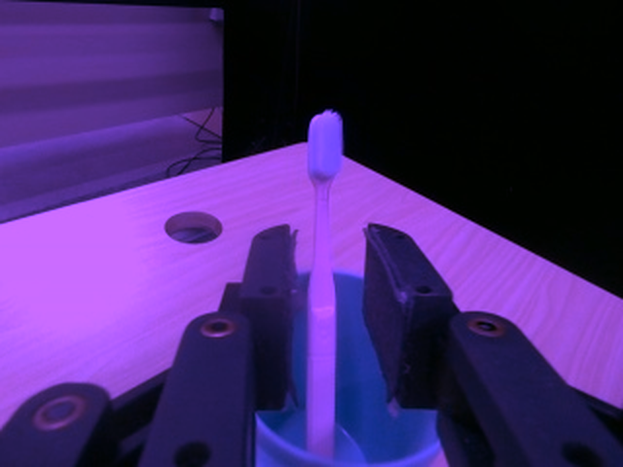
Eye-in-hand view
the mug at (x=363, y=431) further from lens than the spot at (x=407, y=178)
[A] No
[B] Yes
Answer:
[A]
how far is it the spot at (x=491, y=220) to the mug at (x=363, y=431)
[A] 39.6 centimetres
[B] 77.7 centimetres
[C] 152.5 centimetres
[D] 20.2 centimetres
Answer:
[B]
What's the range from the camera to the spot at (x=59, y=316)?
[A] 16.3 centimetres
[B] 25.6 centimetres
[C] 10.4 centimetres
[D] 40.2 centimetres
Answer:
[B]
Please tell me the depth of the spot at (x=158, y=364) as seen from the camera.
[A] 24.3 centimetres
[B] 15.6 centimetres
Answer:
[A]
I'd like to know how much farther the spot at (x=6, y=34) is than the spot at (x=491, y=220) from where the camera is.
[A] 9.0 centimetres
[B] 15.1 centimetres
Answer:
[B]
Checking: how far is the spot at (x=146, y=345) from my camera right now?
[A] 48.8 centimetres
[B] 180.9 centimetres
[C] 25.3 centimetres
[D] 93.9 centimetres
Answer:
[C]
